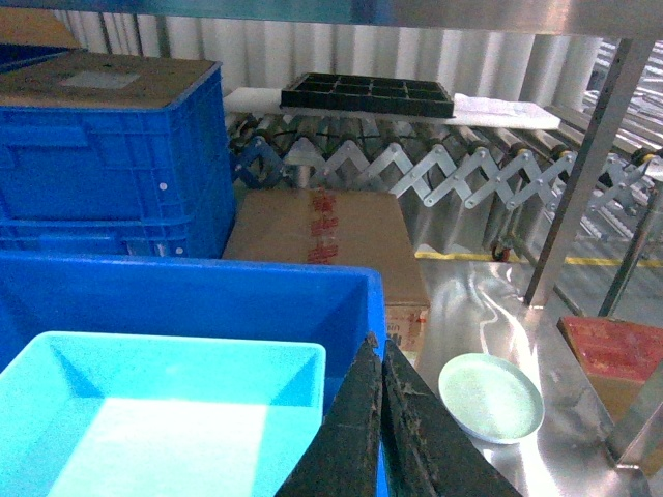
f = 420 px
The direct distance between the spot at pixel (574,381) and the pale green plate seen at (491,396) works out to 18.6 cm.
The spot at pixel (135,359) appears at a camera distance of 48.3 cm.
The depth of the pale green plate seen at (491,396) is 76.8 cm.
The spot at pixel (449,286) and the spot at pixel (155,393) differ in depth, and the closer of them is the spot at pixel (155,393).
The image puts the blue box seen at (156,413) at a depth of 50.4 cm.
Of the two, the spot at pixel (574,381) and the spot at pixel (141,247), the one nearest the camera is the spot at pixel (141,247).
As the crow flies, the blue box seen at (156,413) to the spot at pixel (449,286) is 74.1 cm.
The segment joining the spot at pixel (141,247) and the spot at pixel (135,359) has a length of 21.1 cm.
